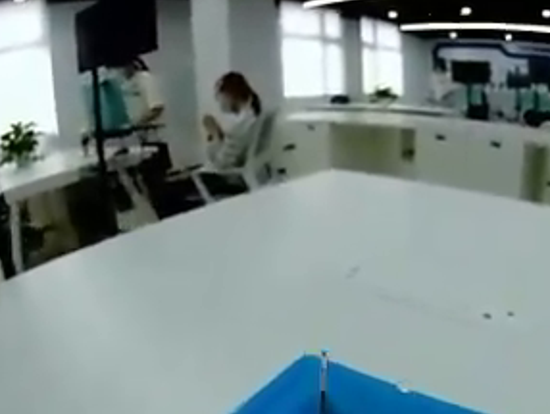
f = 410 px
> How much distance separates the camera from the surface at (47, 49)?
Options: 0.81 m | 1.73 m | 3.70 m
3.70 m
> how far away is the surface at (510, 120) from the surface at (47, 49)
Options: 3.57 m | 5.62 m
5.62 m
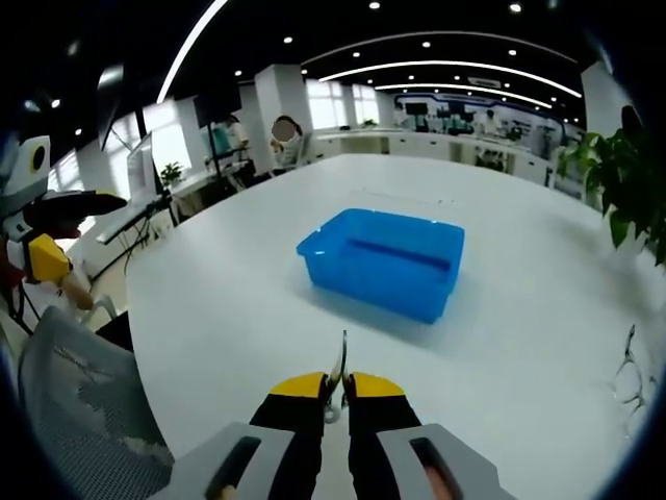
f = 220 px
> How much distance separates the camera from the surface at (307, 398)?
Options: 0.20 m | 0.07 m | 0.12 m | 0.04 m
0.07 m
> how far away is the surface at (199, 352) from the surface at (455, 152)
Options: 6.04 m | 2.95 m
2.95 m
